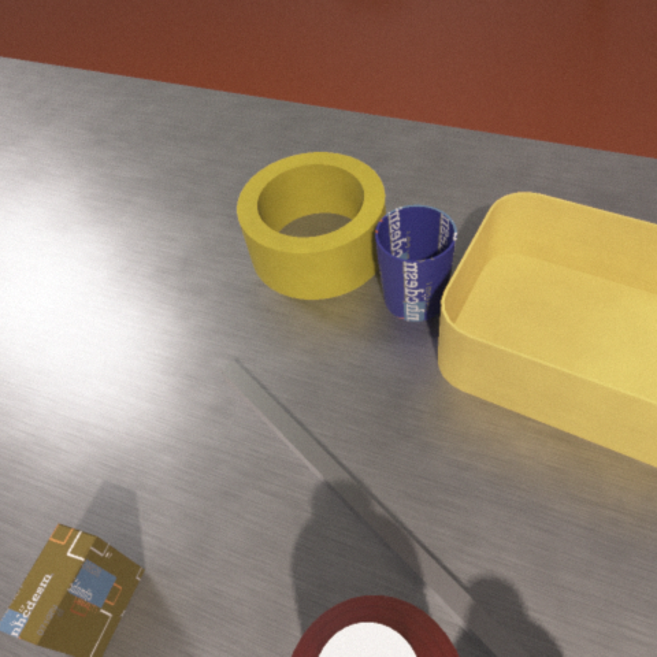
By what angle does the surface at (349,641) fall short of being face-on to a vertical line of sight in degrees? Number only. 0
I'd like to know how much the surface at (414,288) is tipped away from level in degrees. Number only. 87
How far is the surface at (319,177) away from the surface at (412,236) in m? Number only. 0.10
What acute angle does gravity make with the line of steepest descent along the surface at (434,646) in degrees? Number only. 34
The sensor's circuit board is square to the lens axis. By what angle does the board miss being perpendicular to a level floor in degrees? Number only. 53
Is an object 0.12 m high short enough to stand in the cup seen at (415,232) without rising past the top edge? Nope
